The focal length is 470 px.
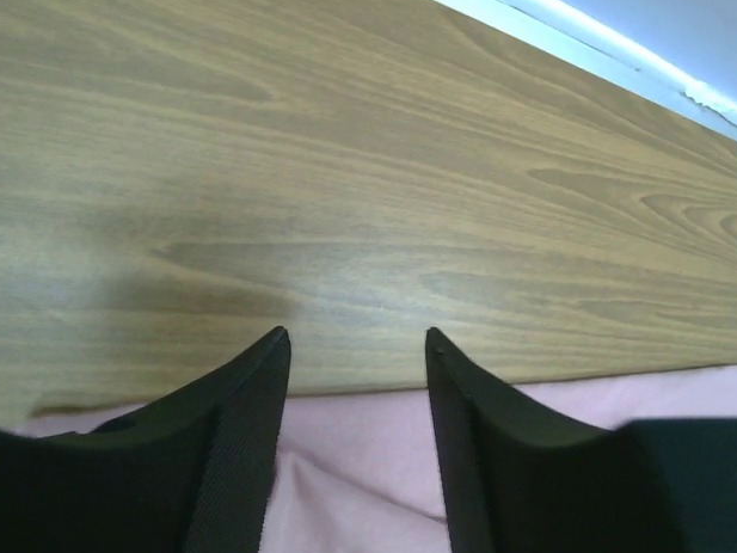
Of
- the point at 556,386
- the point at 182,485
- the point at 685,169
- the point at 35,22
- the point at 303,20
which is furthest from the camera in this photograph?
the point at 685,169

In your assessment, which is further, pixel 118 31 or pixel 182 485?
pixel 118 31

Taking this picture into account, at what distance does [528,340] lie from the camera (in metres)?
0.266

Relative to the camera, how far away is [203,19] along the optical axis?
0.187m

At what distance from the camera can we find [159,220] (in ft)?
0.602

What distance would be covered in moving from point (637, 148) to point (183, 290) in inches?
11.26

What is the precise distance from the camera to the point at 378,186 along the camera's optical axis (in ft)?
0.730

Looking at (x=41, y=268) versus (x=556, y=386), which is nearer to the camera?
(x=41, y=268)

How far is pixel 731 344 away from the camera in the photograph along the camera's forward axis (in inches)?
13.91

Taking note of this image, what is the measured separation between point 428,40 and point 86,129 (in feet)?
0.521

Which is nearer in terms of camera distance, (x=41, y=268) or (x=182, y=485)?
(x=182, y=485)

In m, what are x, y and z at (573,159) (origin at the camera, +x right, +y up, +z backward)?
(0.122, 0.070, -0.275)

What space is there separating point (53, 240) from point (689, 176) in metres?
0.378

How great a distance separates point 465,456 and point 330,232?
0.143m

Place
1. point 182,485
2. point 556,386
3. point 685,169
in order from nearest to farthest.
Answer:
point 182,485 → point 556,386 → point 685,169

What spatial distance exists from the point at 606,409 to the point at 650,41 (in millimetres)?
242

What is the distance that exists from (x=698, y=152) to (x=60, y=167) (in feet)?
1.258

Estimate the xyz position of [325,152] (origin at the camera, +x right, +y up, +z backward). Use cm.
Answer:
(-1.9, 5.6, -21.1)

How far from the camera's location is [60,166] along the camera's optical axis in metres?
0.169

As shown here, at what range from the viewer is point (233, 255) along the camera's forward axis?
0.196 meters

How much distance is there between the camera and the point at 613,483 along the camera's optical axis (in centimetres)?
3.9

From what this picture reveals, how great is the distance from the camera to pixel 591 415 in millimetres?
289

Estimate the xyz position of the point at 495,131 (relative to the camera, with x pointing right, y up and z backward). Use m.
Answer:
(0.068, 0.078, -0.250)
